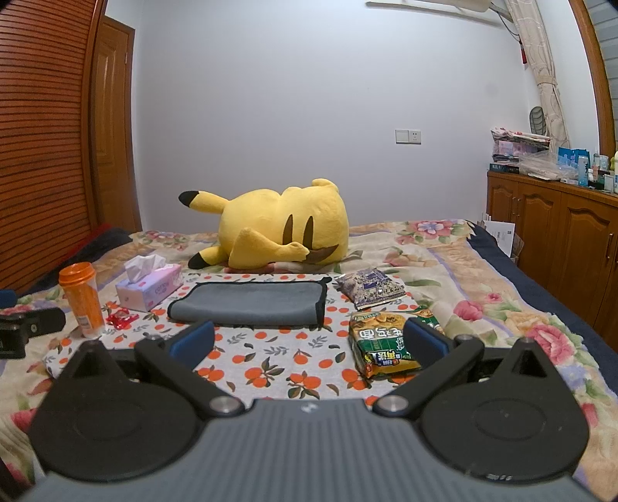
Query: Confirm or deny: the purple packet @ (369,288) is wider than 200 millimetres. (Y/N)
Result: N
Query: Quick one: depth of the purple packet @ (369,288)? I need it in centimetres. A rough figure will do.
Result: About 56 centimetres
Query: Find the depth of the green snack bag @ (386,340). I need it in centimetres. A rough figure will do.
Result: About 37 centimetres
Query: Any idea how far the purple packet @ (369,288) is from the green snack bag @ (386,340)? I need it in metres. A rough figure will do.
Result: About 0.20 metres
